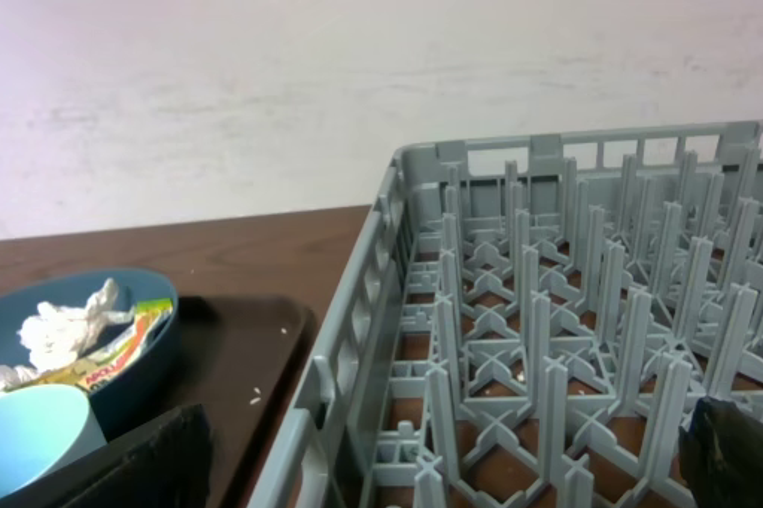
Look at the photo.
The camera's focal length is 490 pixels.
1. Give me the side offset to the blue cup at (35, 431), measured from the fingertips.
left: 0.203 m
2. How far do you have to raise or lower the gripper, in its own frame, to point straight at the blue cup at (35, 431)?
down: 0.103 m
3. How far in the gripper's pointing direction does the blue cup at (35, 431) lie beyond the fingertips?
approx. 0.110 m
